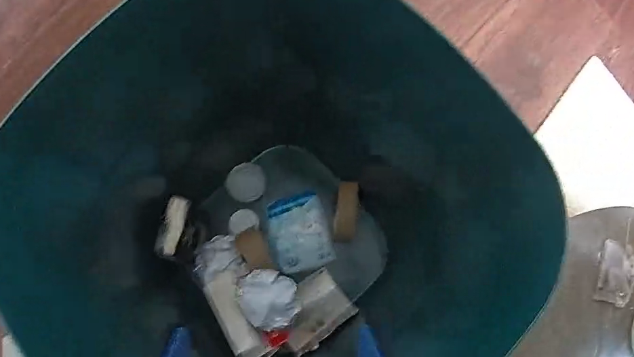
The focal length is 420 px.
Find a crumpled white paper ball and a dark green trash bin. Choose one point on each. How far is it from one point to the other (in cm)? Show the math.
Crumpled white paper ball: at (268, 301), depth ~ 34.0 cm
Dark green trash bin: at (56, 199), depth ~ 22.8 cm
Offset in the image plane ~ 14.9 cm
Depth offset = 34.0 - 22.8 = 11.2 cm
Straight-line distance = sqrt(offset in the image plane**2 + depth offset**2) = sqrt(14.9**2 + 11.2**2) = 18.6 cm
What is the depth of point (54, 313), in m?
0.192
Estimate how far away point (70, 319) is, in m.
0.204
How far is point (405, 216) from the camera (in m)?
0.330
